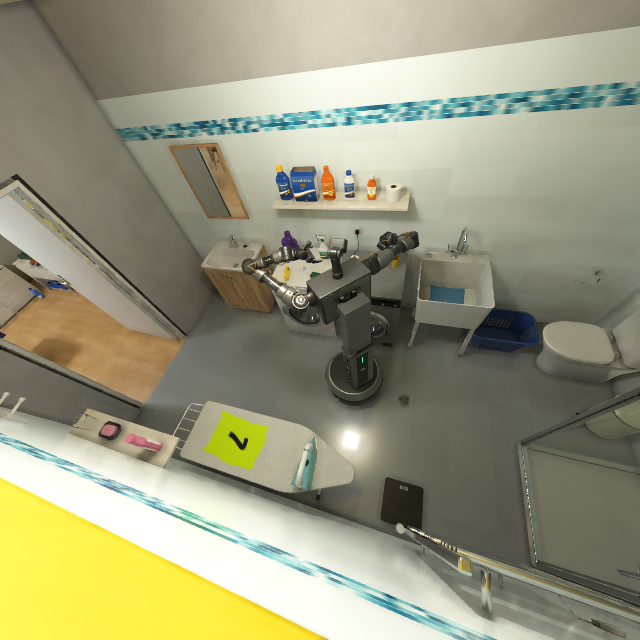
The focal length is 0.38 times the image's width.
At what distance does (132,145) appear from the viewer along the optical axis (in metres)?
2.388

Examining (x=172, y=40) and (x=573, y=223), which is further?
(x=573, y=223)

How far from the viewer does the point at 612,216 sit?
1818 millimetres

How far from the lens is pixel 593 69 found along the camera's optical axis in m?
1.320

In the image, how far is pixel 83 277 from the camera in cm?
262.3

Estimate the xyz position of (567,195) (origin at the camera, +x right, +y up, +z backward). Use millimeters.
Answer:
(1682, 846, -1789)

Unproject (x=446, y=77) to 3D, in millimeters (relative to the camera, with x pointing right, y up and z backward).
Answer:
(714, 1368, -1484)

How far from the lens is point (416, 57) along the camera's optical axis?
4.766ft

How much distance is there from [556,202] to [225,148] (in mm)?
2528

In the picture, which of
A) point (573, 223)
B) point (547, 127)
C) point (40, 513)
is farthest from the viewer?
point (573, 223)

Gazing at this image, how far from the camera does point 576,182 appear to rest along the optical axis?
1.716 metres

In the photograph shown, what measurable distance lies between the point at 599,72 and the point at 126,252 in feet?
11.600

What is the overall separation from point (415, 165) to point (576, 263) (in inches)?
62.27

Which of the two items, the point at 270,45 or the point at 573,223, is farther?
the point at 573,223

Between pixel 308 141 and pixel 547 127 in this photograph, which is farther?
pixel 308 141

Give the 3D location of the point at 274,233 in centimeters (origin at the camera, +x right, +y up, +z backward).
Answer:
(-48.2, 91.6, -278.8)

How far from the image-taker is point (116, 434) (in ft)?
4.864

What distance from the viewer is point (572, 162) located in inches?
64.52

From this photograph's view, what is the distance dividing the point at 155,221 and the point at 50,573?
321.3 centimetres

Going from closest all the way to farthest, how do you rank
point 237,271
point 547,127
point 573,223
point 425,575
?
point 425,575, point 547,127, point 573,223, point 237,271

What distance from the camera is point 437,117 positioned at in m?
1.638

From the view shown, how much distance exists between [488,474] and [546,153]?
2.321 m

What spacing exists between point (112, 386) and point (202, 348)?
3.688ft
